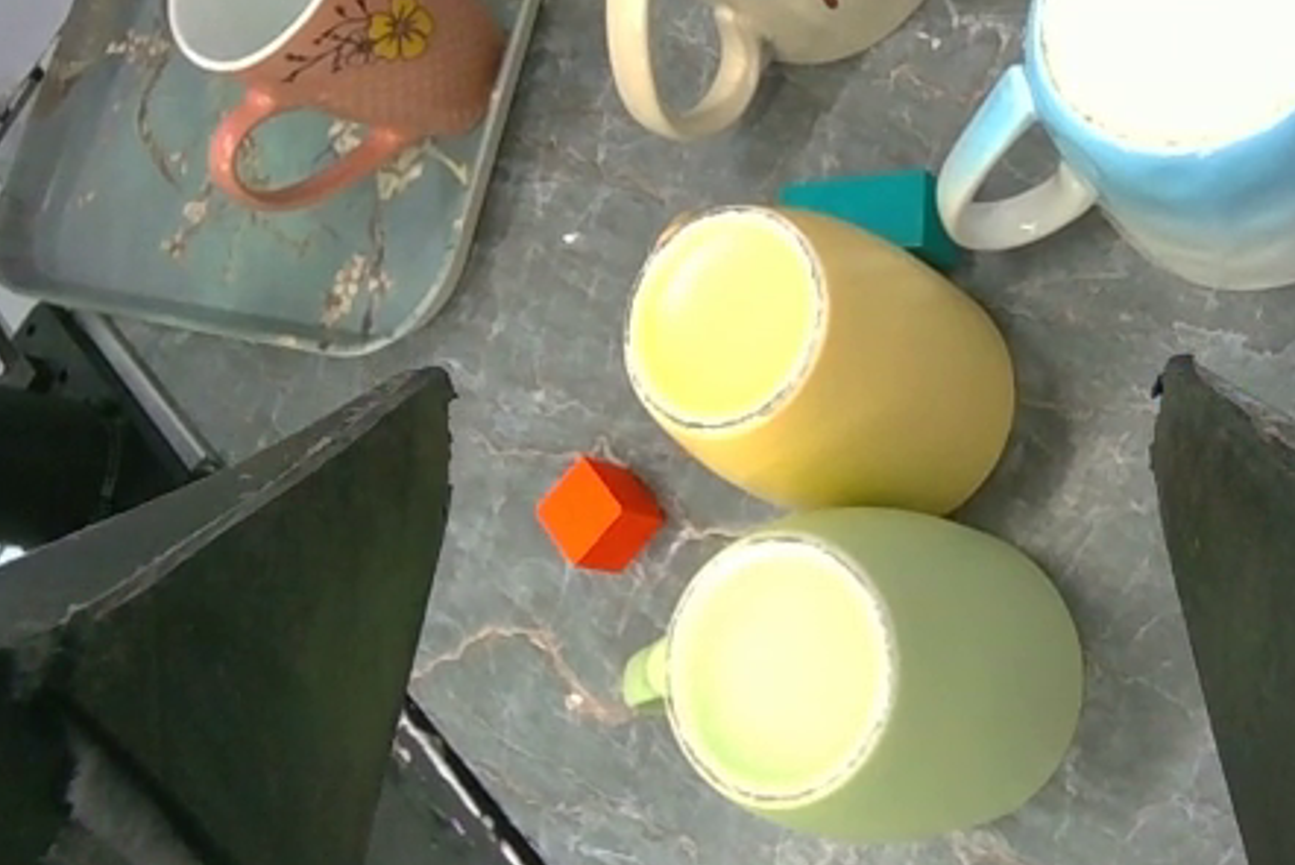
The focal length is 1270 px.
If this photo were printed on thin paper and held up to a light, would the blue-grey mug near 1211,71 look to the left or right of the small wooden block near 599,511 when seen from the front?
right

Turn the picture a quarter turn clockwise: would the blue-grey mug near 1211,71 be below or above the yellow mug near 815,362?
below

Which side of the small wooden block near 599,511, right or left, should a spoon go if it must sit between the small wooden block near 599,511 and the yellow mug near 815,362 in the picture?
right

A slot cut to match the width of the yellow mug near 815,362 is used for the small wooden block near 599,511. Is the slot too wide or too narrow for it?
too wide

